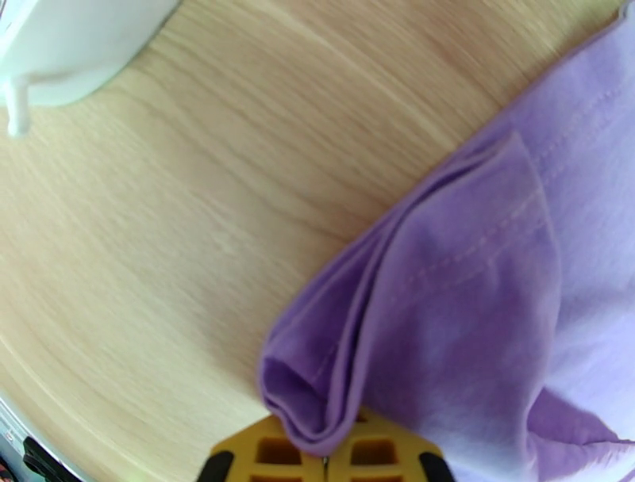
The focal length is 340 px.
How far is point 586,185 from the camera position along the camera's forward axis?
6.6cm

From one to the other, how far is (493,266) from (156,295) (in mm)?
89

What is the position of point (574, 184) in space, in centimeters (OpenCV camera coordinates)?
(6.6, -1.7, 6.6)

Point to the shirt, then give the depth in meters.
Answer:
(477, 318), 0.078 meters

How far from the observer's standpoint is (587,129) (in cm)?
6.1

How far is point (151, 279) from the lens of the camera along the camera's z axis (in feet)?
0.268

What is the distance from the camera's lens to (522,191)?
0.223ft

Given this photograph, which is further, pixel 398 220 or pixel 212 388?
pixel 212 388

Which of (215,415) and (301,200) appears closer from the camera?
(301,200)

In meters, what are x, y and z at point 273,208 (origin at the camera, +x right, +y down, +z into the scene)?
(-0.011, -0.009, 0.074)

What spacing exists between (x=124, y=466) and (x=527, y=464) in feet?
0.641

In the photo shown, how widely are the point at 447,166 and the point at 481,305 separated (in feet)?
0.119

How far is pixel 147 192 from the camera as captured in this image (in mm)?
74

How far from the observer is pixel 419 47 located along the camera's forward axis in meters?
0.061

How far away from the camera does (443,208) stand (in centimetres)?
7.1

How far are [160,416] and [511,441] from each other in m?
0.129

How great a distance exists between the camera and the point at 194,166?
0.072 m
